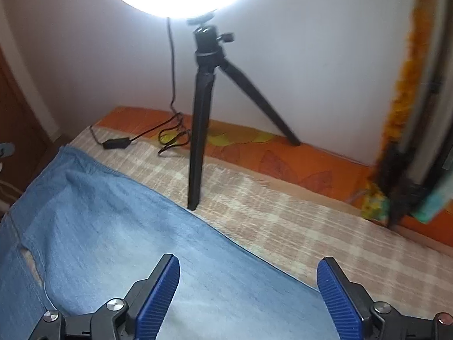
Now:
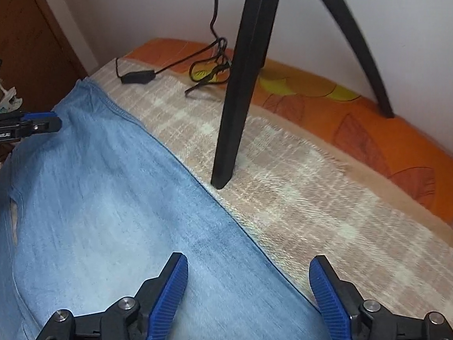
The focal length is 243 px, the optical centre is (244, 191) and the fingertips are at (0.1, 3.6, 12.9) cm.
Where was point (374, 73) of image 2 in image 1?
[279, 120]
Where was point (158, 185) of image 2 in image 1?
[154, 213]
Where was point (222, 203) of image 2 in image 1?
[197, 216]
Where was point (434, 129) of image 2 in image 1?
[329, 145]
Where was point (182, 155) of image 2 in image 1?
[166, 194]
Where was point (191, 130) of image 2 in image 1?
[168, 178]
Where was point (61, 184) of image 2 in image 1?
[74, 226]
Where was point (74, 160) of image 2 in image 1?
[81, 209]
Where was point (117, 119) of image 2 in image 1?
[112, 176]
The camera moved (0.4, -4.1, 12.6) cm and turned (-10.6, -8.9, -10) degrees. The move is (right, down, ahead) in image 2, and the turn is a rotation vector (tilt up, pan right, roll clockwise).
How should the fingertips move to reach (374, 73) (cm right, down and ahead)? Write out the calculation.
Match in image 1: (279, 120)
Lens distortion: too large to triangulate
Estimated depth ≈ 18.1 cm
Right of the camera ≈ 12.0 cm
Down from the camera ≈ -10.8 cm
From the fingertips = (right, down, depth) − fingertips = (12.0, -10.8, 18.1) − (0.1, 3.6, 12.9) = (11.9, -14.4, 5.2) cm
Would the fingertips close on that exact spot? no
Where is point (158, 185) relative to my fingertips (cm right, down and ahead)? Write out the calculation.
Match in image 1: (154, 213)
Lens distortion: small
With the camera's turn undone = (154, 213) rotated by (10.6, 8.9, 10) degrees = (196, 156)
Disparity in x = 196 − 158 = 38 px
Pixels from centre = 196 − 244 = -48 px
Depth = (focal length × move right − pixels from centre × move ahead) ÷ disparity = (243 × 0.4 − (-48) × 12.6) ÷ 38 = (97.2 − (-604.8)) ÷ 38 = 702 ÷ 38 = 18.5 cm
Right of the camera ≈ -6.9 cm
Down from the camera ≈ -0.5 cm
From the fingertips = (right, down, depth) − fingertips = (-6.9, -0.5, 18.5) − (0.1, 3.6, 12.9) = (-7.0, -4.1, 5.6) cm
Would the fingertips close on that exact spot? no
